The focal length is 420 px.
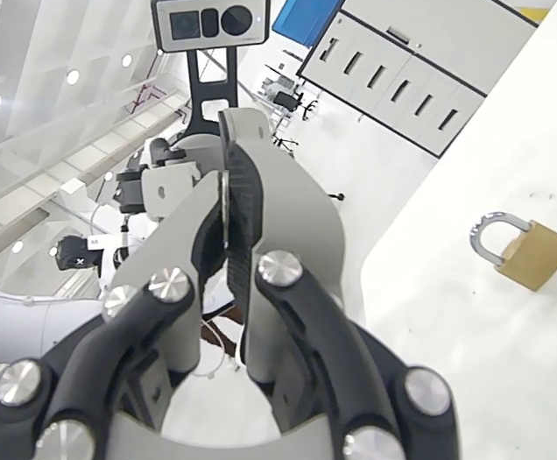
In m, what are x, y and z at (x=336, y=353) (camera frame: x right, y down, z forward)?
(0.010, 0.020, 0.076)

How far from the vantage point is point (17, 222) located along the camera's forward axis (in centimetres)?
441.4

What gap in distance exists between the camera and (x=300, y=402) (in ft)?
0.271

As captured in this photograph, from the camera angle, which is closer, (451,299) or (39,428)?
(39,428)

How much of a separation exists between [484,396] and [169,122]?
5.955 metres

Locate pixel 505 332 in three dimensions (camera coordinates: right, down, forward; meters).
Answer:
(0.164, 0.072, 0.341)

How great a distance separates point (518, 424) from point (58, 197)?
17.470 ft

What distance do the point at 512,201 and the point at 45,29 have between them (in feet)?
14.847

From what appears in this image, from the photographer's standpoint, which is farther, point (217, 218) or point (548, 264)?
point (548, 264)

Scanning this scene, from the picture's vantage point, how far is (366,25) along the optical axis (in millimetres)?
1870

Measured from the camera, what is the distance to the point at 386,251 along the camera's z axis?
1.982 feet

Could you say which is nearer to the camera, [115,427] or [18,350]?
[115,427]

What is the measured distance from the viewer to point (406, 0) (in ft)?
5.902

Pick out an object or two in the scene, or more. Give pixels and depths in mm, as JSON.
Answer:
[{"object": "key", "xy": [226, 224], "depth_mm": 114}]

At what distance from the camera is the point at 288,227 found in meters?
0.097

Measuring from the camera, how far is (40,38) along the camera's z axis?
3.684 meters

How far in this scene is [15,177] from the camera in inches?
177.73

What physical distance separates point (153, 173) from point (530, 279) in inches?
11.07
